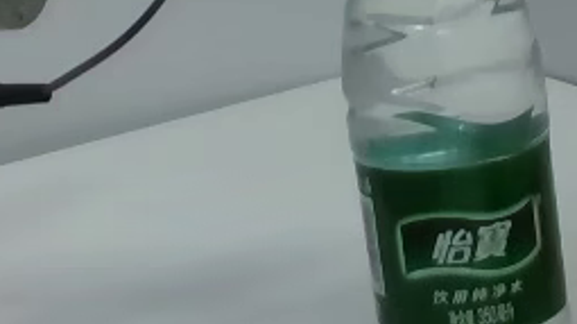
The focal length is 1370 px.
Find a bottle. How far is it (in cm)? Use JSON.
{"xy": [444, 94], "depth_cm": 38.7}
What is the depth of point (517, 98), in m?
0.389
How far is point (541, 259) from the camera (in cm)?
40.2
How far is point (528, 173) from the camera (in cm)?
39.3
